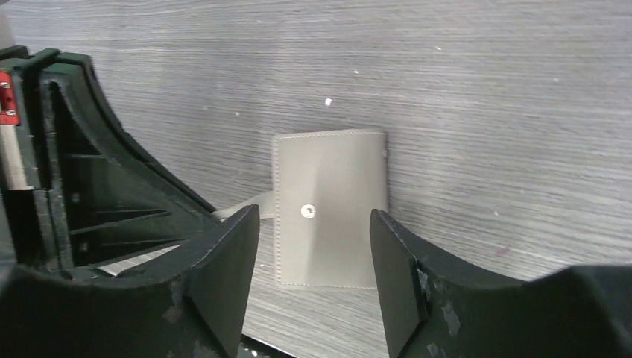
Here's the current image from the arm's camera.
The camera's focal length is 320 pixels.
Prompt: What's the distance to point (203, 163) from the camera position?
Response: 11 inches

Prompt: distance camera point (21, 233)
Response: 6 inches

Prompt: Where along the depth axis is point (263, 35), counting from the camera?
Response: 10 inches

Prompt: Tell me the distance from the camera to point (366, 192).
Response: 8 inches

